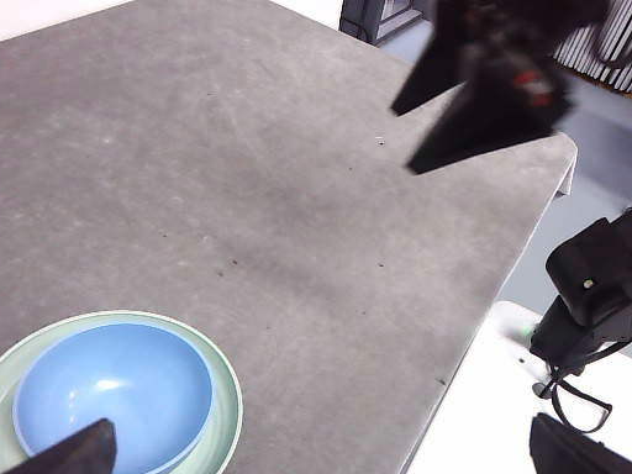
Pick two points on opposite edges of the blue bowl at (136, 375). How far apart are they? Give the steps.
Real size ≈ 13.4 cm
Opposite edges: (31, 367), (201, 431)
Apparent size = √((201 - 31)² + (431 - 367)²) = 182 px
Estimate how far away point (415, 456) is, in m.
0.49
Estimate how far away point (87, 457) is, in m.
0.11
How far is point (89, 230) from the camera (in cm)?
59.2
